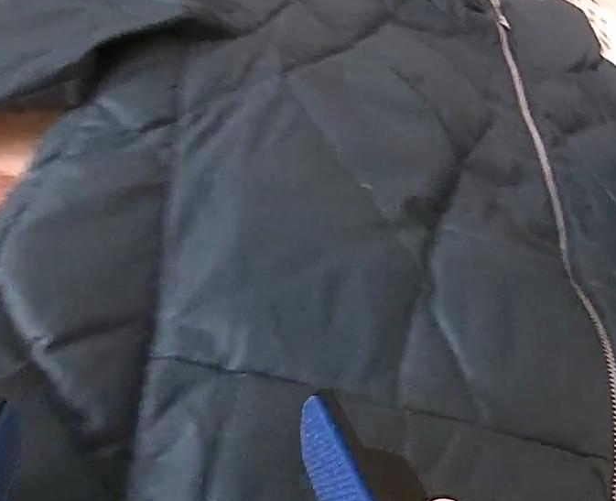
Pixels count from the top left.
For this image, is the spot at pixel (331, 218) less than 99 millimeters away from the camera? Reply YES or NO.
NO

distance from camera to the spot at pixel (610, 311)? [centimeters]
about 25.8 centimeters

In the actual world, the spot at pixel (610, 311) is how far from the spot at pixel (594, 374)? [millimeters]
about 54 millimeters

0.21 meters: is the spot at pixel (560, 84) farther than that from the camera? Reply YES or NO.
YES

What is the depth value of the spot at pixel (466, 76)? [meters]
about 0.346 meters

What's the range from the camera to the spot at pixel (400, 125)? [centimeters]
about 26.6 centimeters

